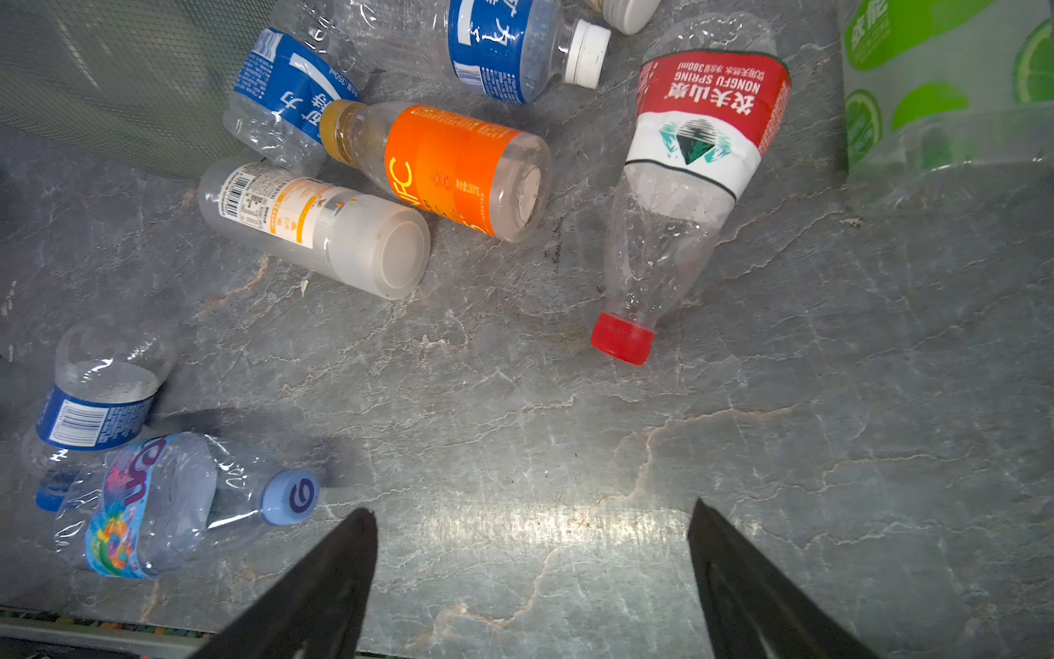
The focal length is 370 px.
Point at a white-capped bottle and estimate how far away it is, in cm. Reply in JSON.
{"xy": [349, 234], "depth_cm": 21.9}
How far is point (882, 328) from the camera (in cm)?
19.8
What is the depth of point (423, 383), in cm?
26.2
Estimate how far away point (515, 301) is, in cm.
25.0
